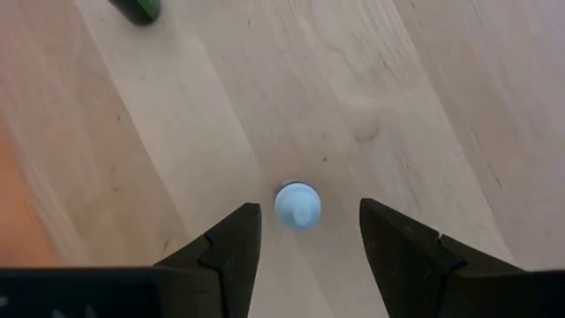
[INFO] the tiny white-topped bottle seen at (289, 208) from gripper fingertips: 0.4 in
